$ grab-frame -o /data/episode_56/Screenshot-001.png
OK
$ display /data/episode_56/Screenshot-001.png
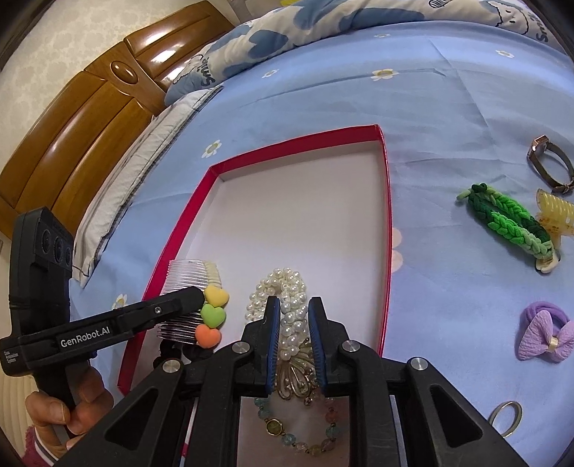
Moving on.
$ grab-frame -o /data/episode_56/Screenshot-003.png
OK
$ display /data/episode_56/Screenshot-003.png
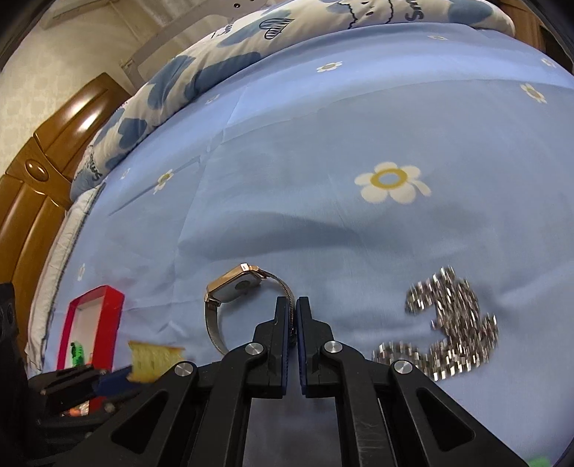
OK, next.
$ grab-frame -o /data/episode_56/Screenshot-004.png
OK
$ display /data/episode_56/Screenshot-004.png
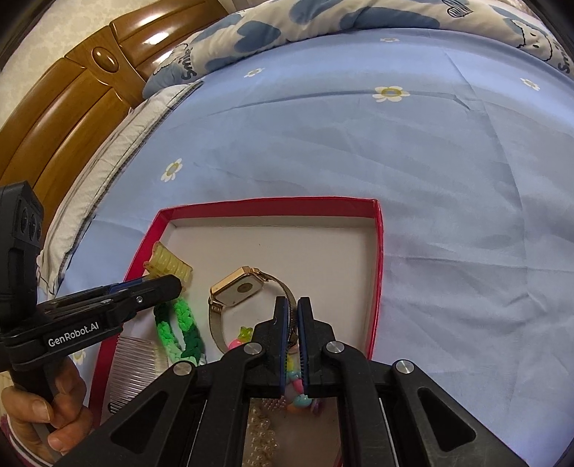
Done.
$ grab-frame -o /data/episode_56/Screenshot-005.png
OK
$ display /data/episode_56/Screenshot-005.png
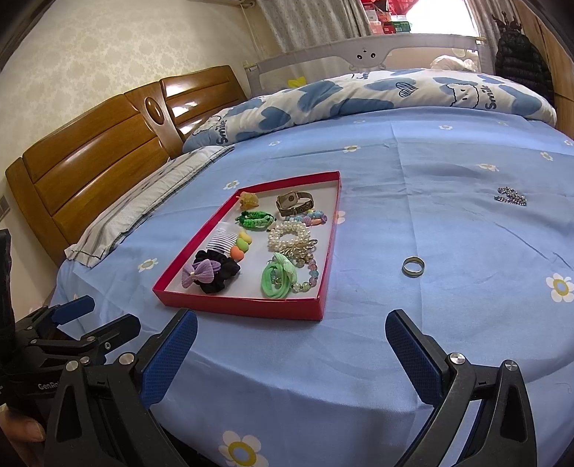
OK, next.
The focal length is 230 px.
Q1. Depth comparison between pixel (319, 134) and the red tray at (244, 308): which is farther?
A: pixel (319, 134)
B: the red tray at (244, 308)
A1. A: pixel (319, 134)

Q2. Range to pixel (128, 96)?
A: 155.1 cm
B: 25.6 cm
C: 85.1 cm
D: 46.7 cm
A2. C: 85.1 cm

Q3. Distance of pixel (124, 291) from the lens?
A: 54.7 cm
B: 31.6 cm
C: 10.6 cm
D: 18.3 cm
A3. B: 31.6 cm

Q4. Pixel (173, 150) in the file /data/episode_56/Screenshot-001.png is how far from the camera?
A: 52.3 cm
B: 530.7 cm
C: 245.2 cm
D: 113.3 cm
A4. A: 52.3 cm

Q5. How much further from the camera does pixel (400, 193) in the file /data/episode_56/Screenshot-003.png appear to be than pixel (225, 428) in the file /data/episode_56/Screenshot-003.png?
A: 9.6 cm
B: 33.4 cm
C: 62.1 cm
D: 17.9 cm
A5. A: 9.6 cm

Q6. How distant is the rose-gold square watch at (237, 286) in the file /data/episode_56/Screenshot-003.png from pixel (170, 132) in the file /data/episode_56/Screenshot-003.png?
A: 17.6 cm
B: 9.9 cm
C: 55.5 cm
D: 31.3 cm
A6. C: 55.5 cm

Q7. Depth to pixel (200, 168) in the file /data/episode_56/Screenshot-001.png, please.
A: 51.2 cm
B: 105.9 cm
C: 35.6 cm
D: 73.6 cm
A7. C: 35.6 cm

